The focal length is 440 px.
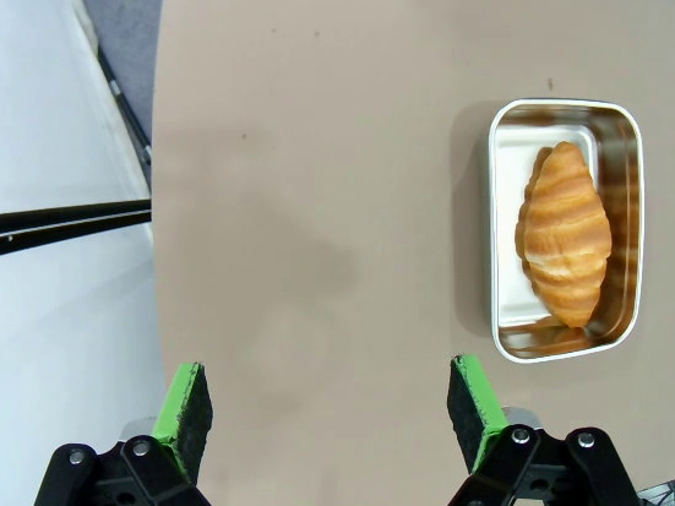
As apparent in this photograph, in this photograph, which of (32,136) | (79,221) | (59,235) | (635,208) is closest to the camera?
(635,208)

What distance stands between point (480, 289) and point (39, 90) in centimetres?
104.9

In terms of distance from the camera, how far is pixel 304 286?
349 millimetres

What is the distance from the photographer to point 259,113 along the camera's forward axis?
326 mm

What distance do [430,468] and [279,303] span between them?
0.211 meters

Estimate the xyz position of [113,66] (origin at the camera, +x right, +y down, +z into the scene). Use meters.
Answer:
(-0.705, -0.577, 1.186)

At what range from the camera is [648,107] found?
1.026ft

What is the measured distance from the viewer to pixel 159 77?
0.322m

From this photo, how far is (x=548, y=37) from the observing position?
0.308 meters

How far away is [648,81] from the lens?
309 millimetres

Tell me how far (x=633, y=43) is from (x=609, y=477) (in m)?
0.386

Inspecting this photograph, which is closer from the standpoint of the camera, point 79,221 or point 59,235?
point 59,235

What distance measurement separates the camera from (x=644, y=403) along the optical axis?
1.197ft

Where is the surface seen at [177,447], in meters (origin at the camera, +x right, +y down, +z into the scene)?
(-0.040, 0.048, 0.099)

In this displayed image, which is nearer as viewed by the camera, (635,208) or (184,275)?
(635,208)

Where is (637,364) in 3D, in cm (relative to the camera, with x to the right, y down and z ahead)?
(29.3, 11.0, 35.7)

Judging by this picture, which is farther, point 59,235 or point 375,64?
point 59,235

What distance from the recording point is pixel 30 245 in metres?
0.539

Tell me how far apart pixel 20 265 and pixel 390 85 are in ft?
2.243

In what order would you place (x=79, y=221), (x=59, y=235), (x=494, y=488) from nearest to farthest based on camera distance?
(x=494, y=488), (x=59, y=235), (x=79, y=221)

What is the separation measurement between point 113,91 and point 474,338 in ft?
4.207

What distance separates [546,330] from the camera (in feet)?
1.116

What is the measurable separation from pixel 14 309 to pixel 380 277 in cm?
61.6
